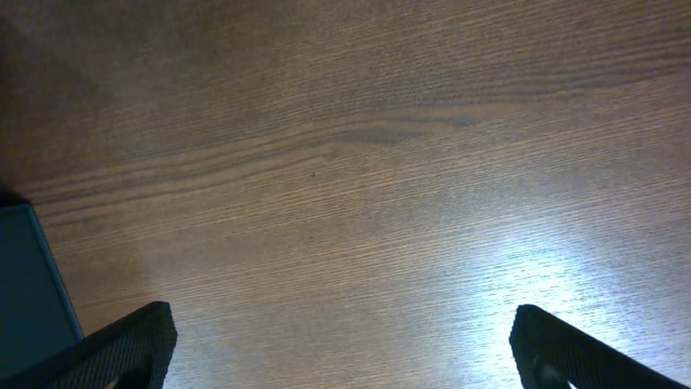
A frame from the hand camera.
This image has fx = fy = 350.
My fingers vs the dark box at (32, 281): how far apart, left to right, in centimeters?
left by 22.8
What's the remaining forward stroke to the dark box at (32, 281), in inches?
5.2
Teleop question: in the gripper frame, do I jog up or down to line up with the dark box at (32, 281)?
down
